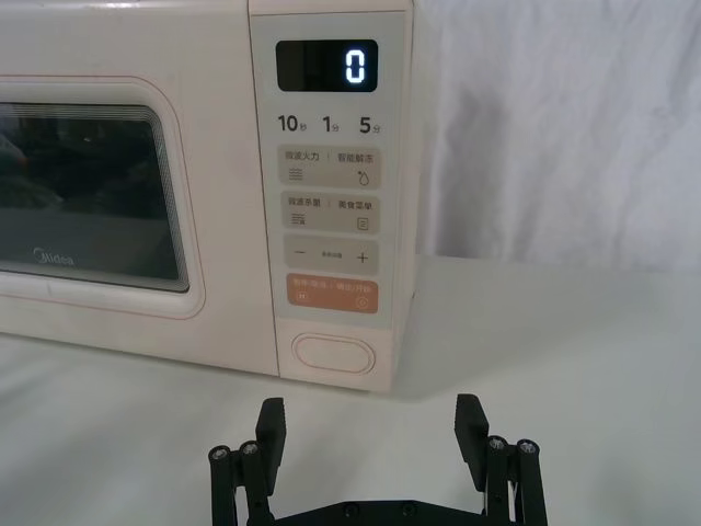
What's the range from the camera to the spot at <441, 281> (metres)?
About 0.477 metres.
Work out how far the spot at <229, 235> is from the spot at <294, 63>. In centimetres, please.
About 10.9 centimetres.
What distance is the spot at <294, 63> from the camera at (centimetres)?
About 21.7 centimetres.
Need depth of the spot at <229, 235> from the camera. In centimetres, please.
About 27.0 centimetres.
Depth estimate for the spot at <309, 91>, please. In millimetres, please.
About 222 millimetres.
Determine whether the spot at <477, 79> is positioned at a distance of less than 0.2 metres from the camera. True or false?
False.
